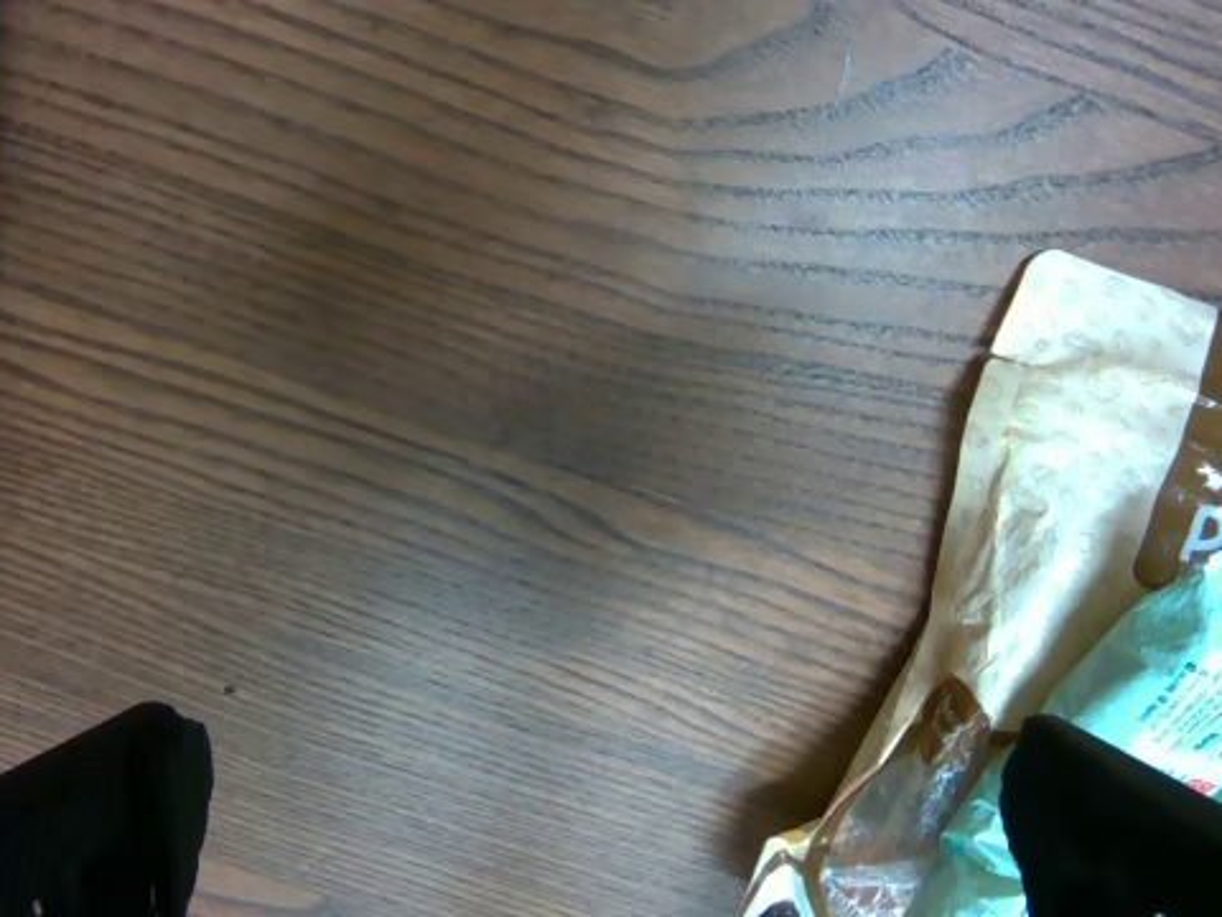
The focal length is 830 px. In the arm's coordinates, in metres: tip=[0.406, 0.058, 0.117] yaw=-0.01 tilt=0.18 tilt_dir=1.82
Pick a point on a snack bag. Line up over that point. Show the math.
Snack bag: pixel (1169, 444)
Spot straight below the gripper: (612, 459)
Gap right in the picture ≈ 0.129 m
Gap up in the picture ≈ 0.011 m
Picture right, in the arm's axes = (cos(yaw), sin(yaw)) = (cos(-0.01), sin(-0.01)) = (1.000, -0.010)
Picture up, in the arm's axes = (-sin(yaw), cos(yaw)) = (0.010, 1.000)
Move = gap right * picture right + gap up * picture up = 0.129 * (1.000, -0.010) + 0.011 * (0.010, 1.000) = (0.129, 0.010) m
Goal = tip + move = (0.406, 0.058) + (0.129, 0.010) = (0.535, 0.068) m
Distance to move = sqrt(0.129^2 + 0.010^2) = 0.129 m
Lined up before moving (within 0.02 m)? 0.129 >= 0.02, so no
